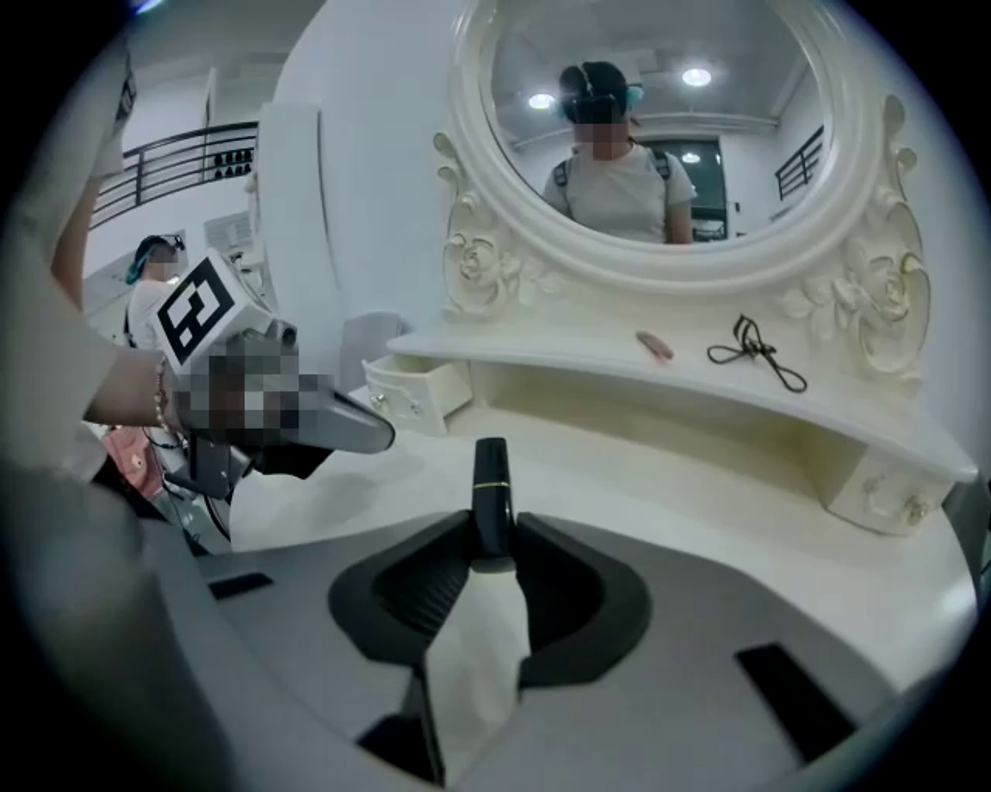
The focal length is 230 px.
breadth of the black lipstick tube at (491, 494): 2.0 centimetres
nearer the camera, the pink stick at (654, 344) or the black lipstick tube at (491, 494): the black lipstick tube
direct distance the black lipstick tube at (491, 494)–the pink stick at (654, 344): 17.9 centimetres
